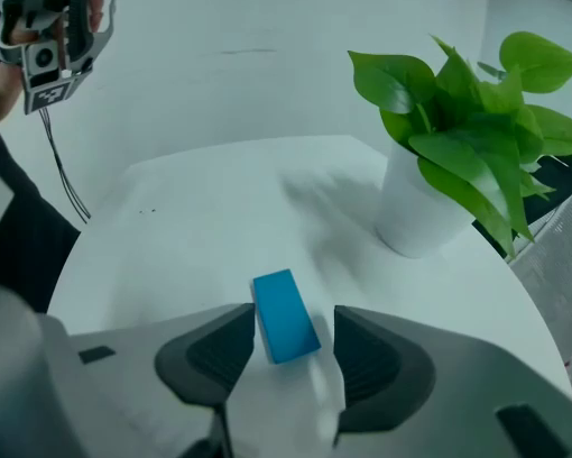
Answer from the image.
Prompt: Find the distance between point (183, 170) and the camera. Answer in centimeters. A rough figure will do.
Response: Around 28 centimeters.

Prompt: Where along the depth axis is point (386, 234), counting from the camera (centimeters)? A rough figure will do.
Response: Around 16 centimeters.

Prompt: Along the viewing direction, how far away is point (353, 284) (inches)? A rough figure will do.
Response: Around 5 inches.

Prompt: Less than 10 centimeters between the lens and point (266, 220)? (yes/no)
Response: No.

